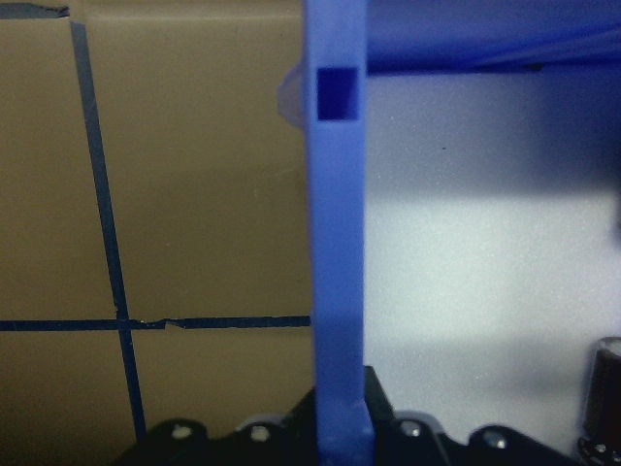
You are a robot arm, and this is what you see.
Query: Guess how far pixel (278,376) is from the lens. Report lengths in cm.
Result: 39.0
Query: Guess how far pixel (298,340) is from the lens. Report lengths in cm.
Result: 38.0
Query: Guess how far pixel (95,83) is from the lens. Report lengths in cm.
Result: 31.8
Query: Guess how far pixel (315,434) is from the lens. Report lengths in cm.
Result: 11.5
